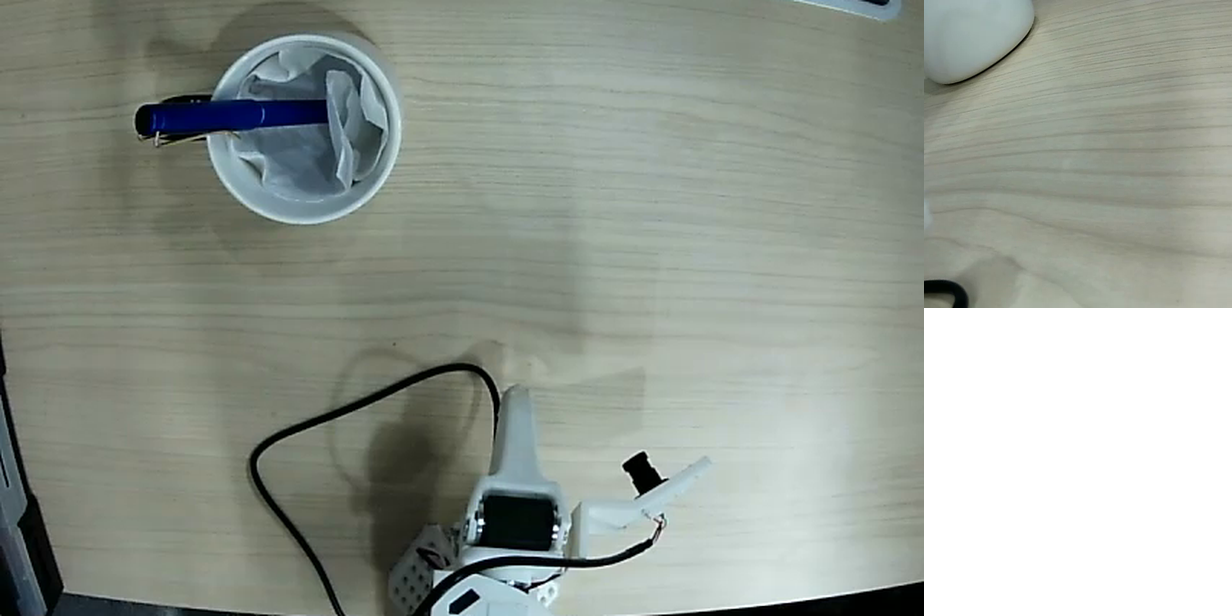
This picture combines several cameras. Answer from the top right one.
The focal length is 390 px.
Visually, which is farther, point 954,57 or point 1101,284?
point 954,57

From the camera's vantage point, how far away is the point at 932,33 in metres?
0.146

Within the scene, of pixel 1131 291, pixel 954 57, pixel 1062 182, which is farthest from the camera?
pixel 954 57

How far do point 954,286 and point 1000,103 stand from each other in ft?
0.259

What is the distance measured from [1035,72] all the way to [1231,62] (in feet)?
0.262

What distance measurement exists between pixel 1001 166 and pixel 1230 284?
8.3 cm

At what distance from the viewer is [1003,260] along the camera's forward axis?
10.0cm

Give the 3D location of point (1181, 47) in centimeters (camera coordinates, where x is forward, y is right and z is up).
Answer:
(11.7, 3.3, 3.5)

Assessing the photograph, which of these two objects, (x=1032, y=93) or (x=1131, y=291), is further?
(x=1032, y=93)

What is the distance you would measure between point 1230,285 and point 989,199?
79mm

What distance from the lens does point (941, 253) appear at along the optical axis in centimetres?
11.4

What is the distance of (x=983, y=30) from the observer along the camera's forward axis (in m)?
0.154

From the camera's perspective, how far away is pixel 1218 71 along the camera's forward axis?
10.3cm

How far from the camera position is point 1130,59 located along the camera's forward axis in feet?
0.415

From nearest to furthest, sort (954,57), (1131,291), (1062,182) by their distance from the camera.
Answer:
1. (1131,291)
2. (1062,182)
3. (954,57)

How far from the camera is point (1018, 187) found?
0.380ft

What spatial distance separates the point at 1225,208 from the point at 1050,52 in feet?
0.343

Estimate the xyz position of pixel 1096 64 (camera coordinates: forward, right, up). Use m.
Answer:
(0.134, 0.007, 0.032)

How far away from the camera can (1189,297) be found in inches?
2.83

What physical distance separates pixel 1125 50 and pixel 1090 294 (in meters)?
0.085

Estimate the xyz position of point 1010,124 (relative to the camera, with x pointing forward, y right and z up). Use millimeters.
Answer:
(138, -25, 11)

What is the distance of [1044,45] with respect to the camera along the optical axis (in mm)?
163
